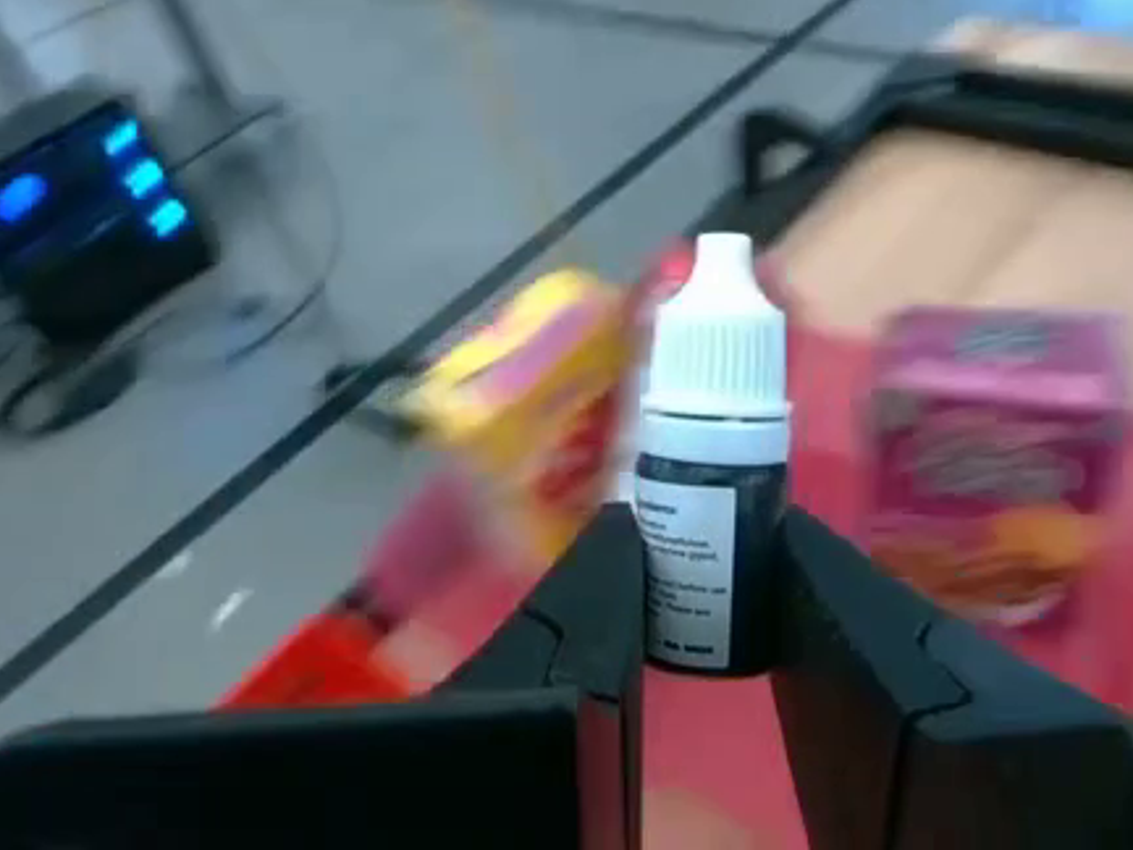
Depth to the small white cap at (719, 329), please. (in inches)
3.7 inches
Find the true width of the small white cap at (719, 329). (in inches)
0.6 inches
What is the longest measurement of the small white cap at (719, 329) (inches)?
0.9 inches
